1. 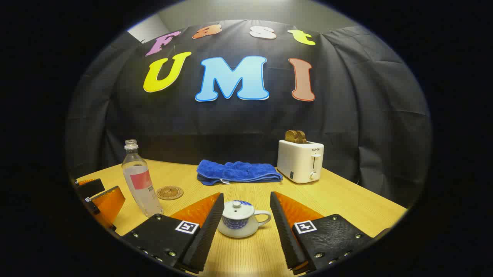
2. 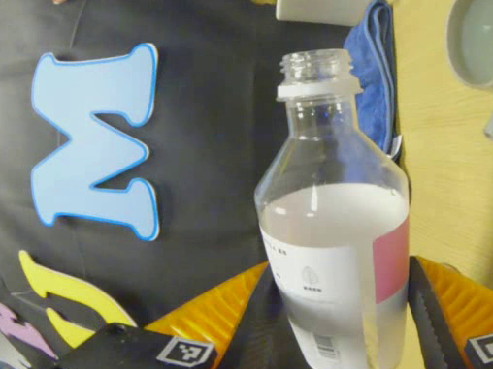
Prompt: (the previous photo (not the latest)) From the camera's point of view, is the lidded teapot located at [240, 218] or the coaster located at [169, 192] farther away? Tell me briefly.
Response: Farther: the coaster

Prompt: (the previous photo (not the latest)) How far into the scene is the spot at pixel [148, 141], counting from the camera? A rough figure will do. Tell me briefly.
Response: 631 mm, roughly.

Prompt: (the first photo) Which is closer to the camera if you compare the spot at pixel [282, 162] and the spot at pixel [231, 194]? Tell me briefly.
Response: The spot at pixel [231, 194] sits closer.

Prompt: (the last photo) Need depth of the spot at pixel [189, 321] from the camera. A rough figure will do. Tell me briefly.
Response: 96 mm, roughly.

